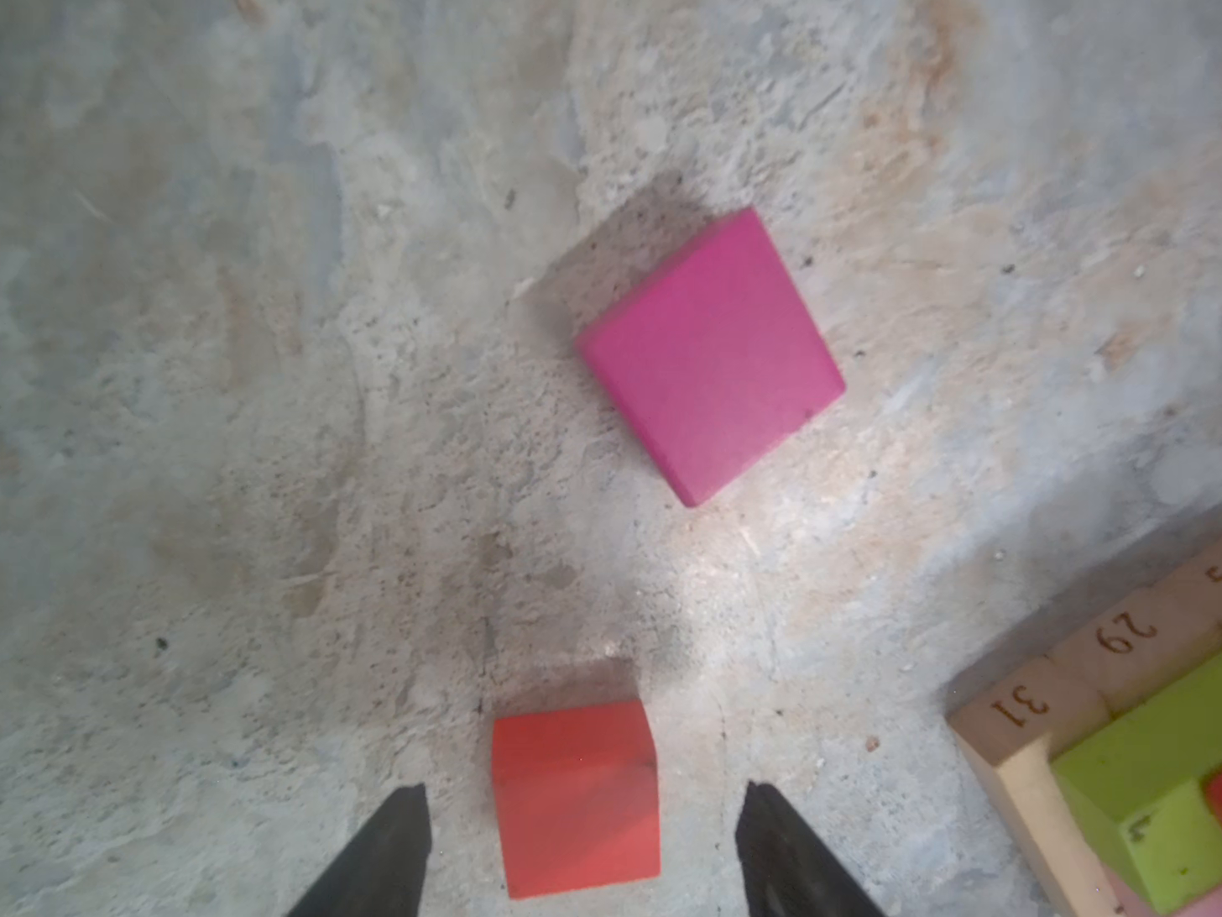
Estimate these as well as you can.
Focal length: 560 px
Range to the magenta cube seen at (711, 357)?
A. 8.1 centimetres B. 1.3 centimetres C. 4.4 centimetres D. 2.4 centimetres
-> A. 8.1 centimetres
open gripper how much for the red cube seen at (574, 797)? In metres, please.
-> 0.030 metres.
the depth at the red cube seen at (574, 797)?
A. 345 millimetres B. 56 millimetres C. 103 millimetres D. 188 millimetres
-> C. 103 millimetres
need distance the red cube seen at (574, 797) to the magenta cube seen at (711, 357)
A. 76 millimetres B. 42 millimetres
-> A. 76 millimetres
